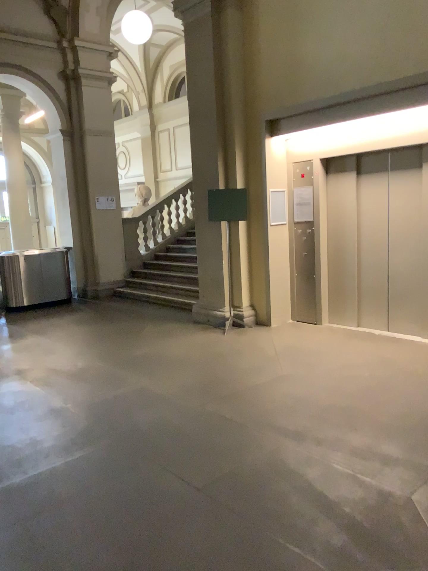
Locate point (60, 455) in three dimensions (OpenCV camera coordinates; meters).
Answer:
(-0.99, 1.14, 3.07)

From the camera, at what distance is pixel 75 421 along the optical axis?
11.7 feet

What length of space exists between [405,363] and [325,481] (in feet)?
7.28

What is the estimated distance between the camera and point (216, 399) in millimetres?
3873

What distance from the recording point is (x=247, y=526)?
229cm

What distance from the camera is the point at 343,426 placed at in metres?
3.27

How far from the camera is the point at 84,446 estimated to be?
3170mm

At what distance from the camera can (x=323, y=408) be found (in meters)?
3.58

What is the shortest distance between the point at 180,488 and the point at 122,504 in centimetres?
32

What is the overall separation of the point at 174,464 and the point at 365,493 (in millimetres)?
1116

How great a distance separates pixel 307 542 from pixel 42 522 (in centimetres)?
131

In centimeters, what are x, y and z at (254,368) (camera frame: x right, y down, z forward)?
(40, 86, 458)

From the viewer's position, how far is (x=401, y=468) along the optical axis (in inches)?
106

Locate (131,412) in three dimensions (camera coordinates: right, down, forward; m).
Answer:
(-0.63, 1.04, 3.68)

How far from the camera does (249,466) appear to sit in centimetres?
282

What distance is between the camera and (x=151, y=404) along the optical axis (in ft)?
12.6
